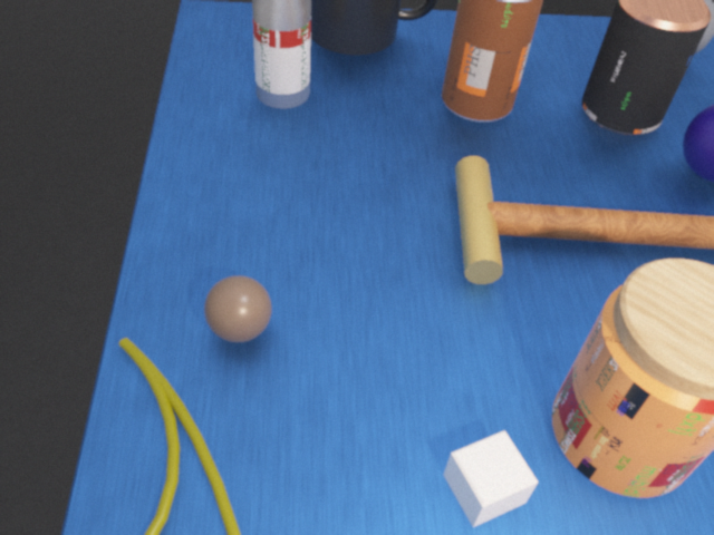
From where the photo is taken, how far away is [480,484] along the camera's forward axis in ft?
1.27

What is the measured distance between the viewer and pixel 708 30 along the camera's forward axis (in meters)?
0.69

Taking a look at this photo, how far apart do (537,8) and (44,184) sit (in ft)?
4.56

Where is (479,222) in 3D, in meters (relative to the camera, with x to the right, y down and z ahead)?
(0.088, -0.033, 0.523)

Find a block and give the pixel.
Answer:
[489,478]

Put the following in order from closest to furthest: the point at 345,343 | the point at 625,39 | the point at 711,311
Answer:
the point at 711,311, the point at 345,343, the point at 625,39

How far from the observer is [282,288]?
1.656ft

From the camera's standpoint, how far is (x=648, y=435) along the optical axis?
1.203 ft

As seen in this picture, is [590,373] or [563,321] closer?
[590,373]

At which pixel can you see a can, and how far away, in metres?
(643, 62), 0.589 metres

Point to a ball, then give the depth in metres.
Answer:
(238, 309), 0.442 metres

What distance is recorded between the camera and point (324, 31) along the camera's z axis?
692 millimetres

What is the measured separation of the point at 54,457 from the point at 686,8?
114.7 centimetres

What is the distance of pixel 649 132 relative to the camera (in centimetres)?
64.4

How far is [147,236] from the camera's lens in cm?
52.8

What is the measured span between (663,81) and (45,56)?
71.87 inches

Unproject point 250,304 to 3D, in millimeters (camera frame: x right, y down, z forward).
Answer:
(-66, 23, 445)

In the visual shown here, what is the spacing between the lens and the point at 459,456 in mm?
397

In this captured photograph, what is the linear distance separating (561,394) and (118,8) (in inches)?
83.04

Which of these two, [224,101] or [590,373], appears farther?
[224,101]
